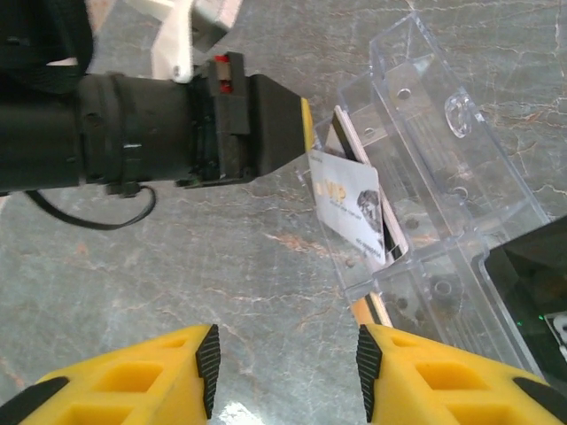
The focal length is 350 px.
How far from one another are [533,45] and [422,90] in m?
0.07

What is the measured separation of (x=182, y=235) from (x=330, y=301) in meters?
0.15

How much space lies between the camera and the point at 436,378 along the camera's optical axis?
2.80 inches

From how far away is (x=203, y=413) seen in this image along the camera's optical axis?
0.08 m

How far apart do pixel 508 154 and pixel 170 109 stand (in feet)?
0.68

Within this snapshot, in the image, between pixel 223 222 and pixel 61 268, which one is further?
pixel 61 268

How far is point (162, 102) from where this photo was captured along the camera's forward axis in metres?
0.17

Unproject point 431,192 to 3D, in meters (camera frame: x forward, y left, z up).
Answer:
(0.233, -0.097, 0.012)

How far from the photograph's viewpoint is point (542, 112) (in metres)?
0.22

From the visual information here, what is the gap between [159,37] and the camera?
20.4 cm

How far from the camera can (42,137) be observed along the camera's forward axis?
0.473ft

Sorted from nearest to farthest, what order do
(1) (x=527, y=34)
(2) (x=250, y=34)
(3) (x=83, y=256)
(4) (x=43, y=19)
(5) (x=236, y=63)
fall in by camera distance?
(4) (x=43, y=19)
(5) (x=236, y=63)
(1) (x=527, y=34)
(2) (x=250, y=34)
(3) (x=83, y=256)

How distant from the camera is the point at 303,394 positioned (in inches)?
9.36

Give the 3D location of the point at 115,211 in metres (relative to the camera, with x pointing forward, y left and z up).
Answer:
(0.353, 0.175, -0.002)

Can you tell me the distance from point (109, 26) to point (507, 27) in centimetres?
43.8

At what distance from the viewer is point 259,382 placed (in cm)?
25.2

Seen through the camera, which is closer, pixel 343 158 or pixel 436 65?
pixel 343 158

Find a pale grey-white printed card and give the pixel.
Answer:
[350,205]
